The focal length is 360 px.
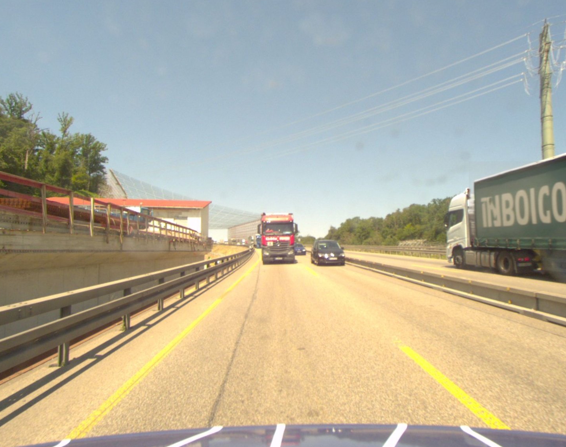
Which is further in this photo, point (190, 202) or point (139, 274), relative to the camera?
point (190, 202)

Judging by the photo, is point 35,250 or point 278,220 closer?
point 35,250

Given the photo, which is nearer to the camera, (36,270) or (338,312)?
(338,312)

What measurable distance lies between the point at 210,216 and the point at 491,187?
49.1 m

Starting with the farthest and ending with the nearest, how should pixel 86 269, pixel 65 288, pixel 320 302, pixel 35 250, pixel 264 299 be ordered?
pixel 86 269 → pixel 65 288 → pixel 35 250 → pixel 264 299 → pixel 320 302

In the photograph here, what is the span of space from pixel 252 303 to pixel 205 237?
39.6m

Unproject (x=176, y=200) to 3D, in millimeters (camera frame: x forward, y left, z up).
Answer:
(57675, 17054, 3517)

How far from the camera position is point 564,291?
10518 millimetres

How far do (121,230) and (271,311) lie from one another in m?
13.1

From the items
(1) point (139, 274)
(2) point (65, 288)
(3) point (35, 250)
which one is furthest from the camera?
(1) point (139, 274)

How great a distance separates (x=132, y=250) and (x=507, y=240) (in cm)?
1881

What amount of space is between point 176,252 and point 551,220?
87.6 ft

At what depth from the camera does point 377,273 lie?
56.5ft

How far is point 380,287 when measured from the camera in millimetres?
12739

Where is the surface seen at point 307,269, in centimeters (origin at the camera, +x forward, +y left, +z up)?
(2148, -150, -282)

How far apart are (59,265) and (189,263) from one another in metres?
28.1

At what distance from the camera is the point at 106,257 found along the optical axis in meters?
17.9

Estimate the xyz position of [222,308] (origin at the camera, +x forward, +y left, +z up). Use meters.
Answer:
(9.35, 1.62, -2.26)

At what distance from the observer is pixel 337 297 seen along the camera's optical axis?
10.5 metres

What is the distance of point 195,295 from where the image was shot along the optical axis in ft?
39.1

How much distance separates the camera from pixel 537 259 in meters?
12.5

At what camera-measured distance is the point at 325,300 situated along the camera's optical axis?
1005cm

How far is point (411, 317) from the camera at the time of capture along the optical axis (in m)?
7.68
